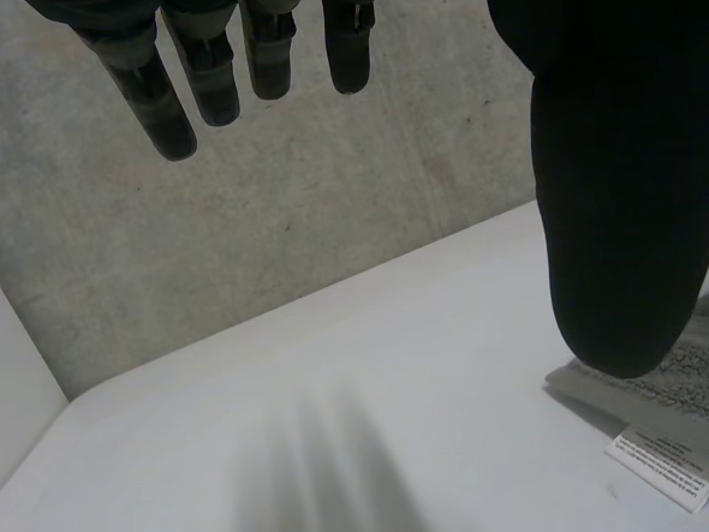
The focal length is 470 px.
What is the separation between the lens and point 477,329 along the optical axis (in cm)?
42.1

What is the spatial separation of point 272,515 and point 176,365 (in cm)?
36.6

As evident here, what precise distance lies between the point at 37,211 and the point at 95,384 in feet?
0.784

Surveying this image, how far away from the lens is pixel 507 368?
350mm

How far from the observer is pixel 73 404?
602 mm

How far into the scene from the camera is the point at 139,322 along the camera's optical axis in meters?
0.646

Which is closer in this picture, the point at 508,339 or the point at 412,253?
the point at 508,339

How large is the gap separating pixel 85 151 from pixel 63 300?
19.6 centimetres

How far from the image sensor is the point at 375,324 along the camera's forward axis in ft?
1.647

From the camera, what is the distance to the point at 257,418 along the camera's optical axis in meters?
0.401

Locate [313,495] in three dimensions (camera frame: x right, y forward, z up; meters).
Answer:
(-0.026, 0.290, -0.142)

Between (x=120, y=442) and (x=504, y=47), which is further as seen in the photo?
(x=504, y=47)

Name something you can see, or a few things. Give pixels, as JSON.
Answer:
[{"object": "white label", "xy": [677, 460]}]

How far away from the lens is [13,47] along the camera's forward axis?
56.3 centimetres

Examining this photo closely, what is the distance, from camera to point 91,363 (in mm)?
641

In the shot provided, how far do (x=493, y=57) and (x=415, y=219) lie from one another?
0.871ft

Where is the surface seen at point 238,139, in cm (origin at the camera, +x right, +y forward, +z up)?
(-15.5, 63.5, 16.9)

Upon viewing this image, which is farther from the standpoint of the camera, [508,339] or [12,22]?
[12,22]
